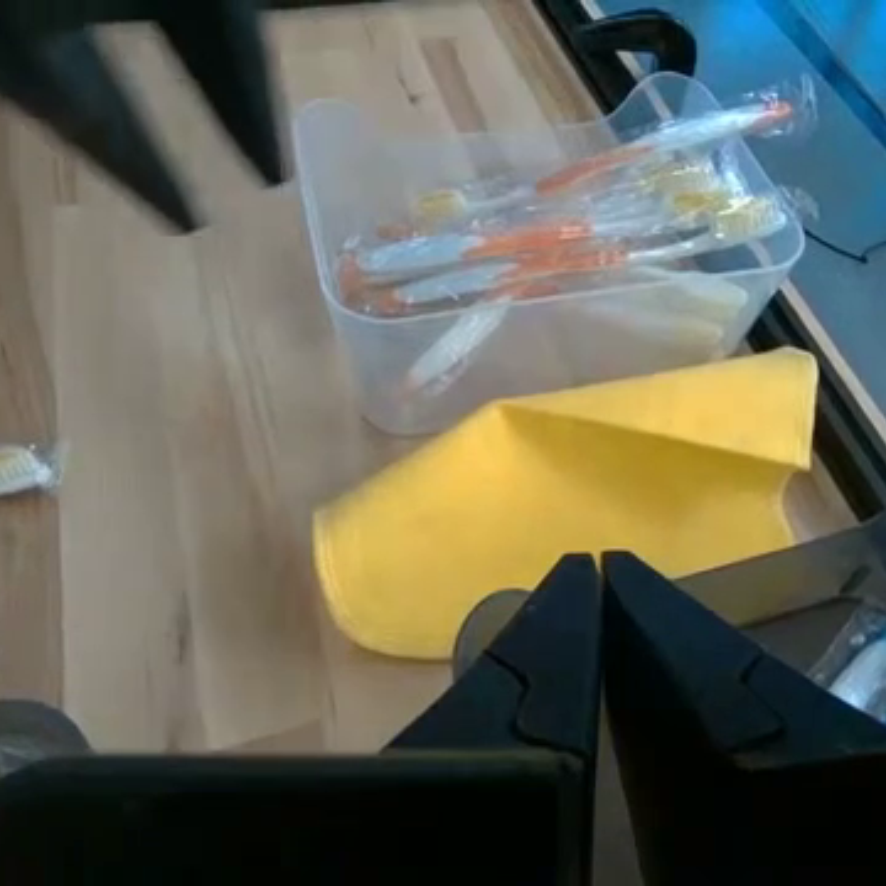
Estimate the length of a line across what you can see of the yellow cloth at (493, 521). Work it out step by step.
Actual size: about 20.2 cm
Endpoints: (321, 578), (810, 418)
Apparent size = sqrt((810 - 321)^2 + (578 - 418)^2) = 515 px
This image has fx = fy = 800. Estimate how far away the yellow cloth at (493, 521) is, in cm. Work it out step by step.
Depth = focal length * actual size / apparent size = 800 * 20.2 / 515 = 31.4 cm
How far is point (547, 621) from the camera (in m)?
0.081
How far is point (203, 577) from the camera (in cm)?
30.4
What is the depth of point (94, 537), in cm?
30.8
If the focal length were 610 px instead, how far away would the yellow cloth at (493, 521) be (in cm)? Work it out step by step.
Depth = focal length * actual size / apparent size = 610 * 20.2 / 515 = 23.9 cm
